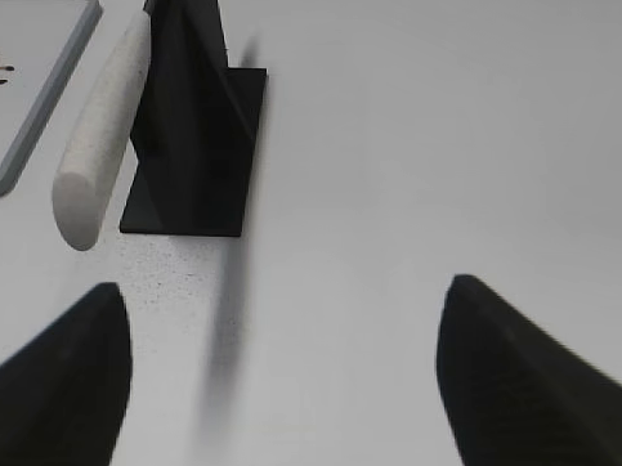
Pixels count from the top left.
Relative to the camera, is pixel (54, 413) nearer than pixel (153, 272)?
Yep

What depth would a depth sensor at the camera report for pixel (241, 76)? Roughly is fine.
Around 48 cm

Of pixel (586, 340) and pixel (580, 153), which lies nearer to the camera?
Pixel (586, 340)

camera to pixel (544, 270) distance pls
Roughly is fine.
Around 38 cm

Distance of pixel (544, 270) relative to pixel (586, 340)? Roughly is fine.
Around 5 cm

